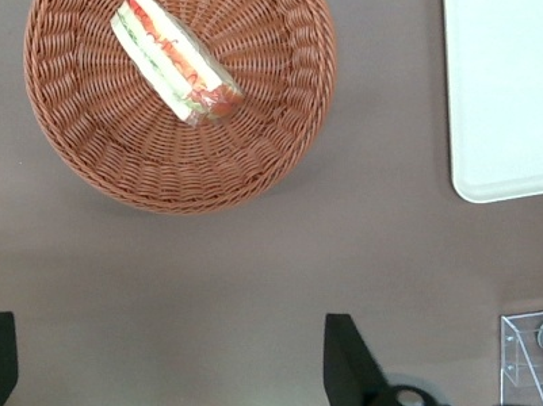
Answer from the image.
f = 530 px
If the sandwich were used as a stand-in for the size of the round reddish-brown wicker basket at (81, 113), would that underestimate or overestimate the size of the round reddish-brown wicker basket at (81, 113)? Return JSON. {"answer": "underestimate"}
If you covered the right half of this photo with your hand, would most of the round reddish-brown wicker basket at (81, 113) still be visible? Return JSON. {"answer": "yes"}
